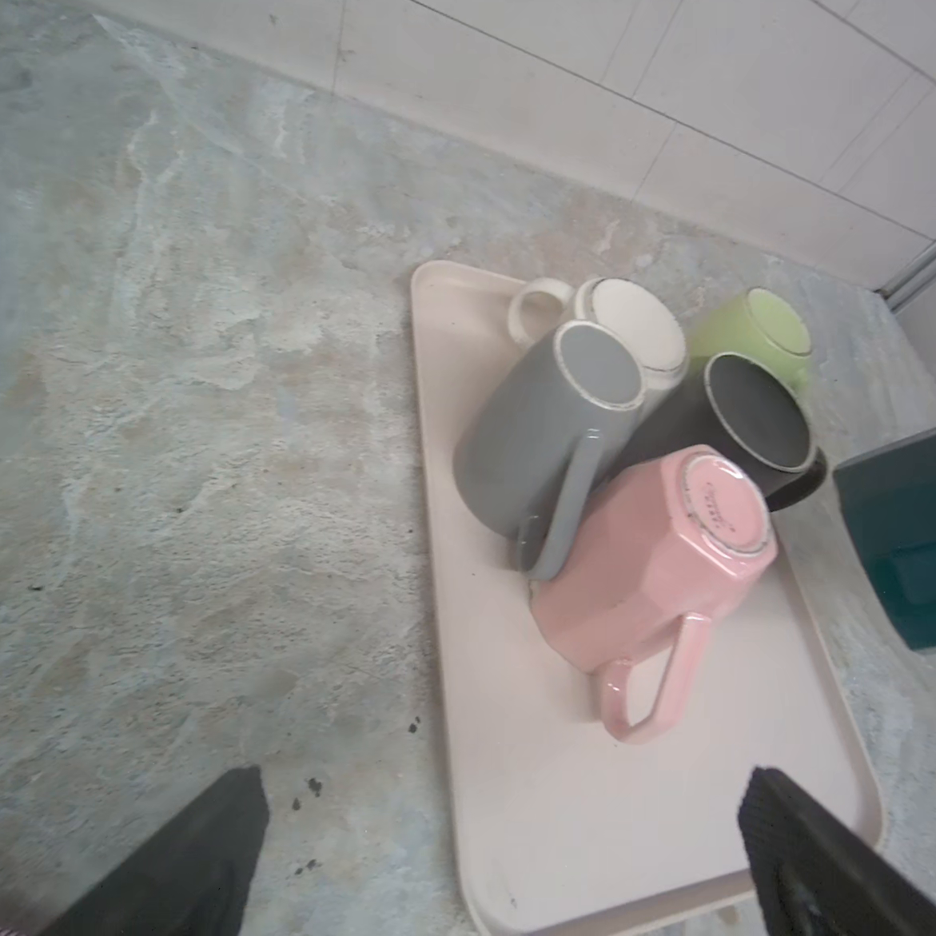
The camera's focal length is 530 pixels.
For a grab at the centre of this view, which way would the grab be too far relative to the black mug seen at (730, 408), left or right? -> left
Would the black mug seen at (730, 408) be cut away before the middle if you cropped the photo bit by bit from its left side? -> no
